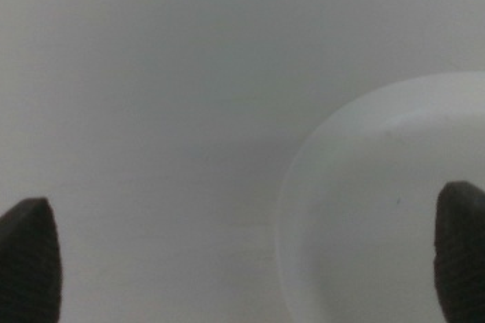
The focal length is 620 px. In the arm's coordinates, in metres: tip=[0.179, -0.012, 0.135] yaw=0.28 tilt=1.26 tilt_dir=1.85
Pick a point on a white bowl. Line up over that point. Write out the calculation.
White bowl: pixel (480, 172)
Going straight down, the gripper lands: below the image
Error right in the image ≈ 0.105 m
Error up in the image ≈ 0.115 m
Image right, in the arm's axes = (cos(yaw), sin(yaw)) = (cos(0.28), sin(0.28)) = (0.961, 0.276)
Image up, in the arm's axes = (-sin(yaw), cos(yaw)) = (-0.276, 0.961)
Move = error right × image right + error up × image up = 0.105 × (0.961, 0.276) + 0.115 × (-0.276, 0.961) = (0.069, 0.139) m
New position = tip + move = (0.179, -0.012) + (0.069, 0.139) = (0.248, 0.127) m
Distance to move = √(0.069² + 0.139²) = 0.155 m
Lined up already (within 0.02 m)? 0.155 ≥ 0.02, so no
